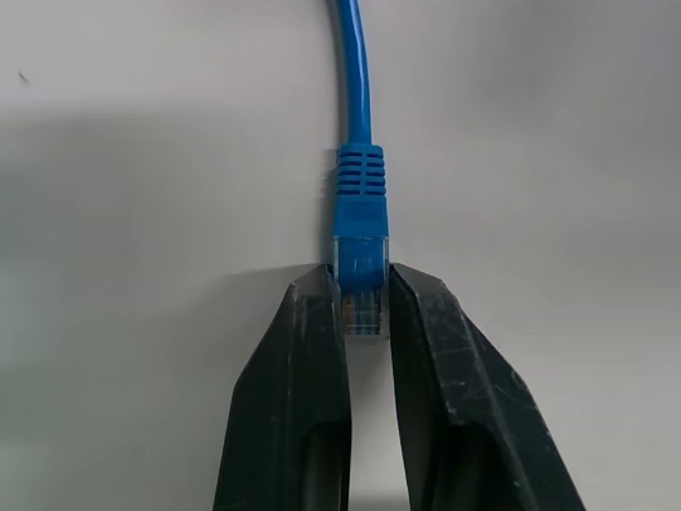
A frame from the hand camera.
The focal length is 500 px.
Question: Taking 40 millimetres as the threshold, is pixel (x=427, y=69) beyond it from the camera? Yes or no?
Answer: Yes.

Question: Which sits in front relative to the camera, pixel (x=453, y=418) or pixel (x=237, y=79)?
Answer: Pixel (x=453, y=418).

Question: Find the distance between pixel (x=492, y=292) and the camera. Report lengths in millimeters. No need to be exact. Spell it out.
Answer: One hundred eight millimetres.

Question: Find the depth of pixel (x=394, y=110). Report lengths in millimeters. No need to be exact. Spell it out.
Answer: One hundred six millimetres.

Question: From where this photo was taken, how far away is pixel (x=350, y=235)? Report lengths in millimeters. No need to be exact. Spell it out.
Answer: One hundred one millimetres.

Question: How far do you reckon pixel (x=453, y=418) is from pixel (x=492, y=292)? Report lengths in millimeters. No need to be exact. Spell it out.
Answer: Fifty-one millimetres.

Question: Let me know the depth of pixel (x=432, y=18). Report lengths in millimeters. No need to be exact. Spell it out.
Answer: One hundred five millimetres.

